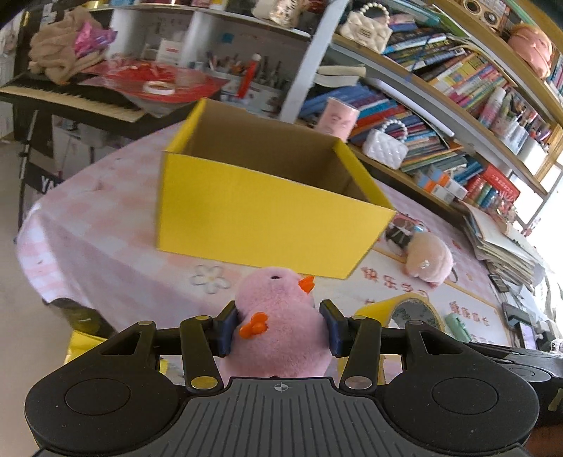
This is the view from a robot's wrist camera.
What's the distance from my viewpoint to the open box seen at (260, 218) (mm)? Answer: Roughly 251 millimetres.
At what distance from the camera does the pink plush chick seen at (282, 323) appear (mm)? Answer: I'd say 110 millimetres.
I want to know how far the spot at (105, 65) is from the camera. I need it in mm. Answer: Estimated at 566 millimetres.
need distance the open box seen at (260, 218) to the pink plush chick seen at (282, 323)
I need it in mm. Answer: Looks like 154 millimetres.
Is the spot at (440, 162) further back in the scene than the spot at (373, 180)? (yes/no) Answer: yes
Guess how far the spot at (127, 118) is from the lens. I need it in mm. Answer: Somewhere near 445 millimetres.
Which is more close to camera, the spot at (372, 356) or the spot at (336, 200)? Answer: It's the spot at (372, 356).
